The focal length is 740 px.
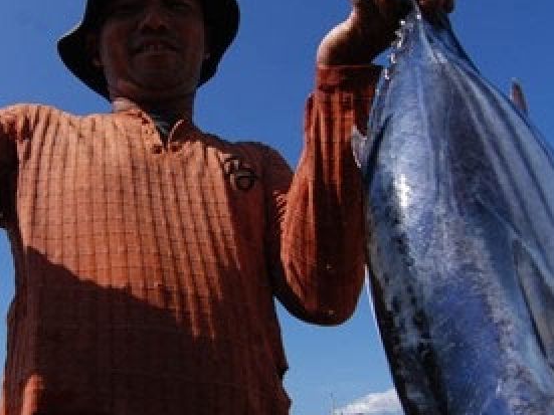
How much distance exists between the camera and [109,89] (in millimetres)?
2907

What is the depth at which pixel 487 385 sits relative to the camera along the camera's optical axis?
154 cm

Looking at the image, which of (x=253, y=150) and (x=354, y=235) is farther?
(x=253, y=150)

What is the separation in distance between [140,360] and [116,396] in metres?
0.12

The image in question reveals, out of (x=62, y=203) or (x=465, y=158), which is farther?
(x=62, y=203)

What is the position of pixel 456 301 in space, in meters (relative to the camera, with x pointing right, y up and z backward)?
(0.37, -0.20, -1.63)

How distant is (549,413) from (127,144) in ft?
5.09

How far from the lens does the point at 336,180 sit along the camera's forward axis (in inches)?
84.2

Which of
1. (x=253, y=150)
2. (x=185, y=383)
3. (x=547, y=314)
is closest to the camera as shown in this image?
(x=547, y=314)

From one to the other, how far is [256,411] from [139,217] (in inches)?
26.9

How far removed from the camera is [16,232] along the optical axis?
7.54ft

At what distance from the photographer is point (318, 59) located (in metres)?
2.15

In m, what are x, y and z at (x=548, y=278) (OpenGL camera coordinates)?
(0.56, -0.15, -1.69)

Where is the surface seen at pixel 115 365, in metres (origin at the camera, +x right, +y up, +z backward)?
(-0.45, -0.44, -1.99)

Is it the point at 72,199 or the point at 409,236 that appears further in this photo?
the point at 72,199

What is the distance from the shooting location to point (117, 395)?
196cm

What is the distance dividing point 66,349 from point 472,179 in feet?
3.73

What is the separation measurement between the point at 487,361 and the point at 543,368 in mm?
104

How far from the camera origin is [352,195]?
2.17 meters

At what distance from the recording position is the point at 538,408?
59.0 inches

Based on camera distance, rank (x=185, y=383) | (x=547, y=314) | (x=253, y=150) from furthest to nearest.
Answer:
(x=253, y=150), (x=185, y=383), (x=547, y=314)

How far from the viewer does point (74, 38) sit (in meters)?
2.98

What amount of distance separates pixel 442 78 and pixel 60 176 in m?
1.18
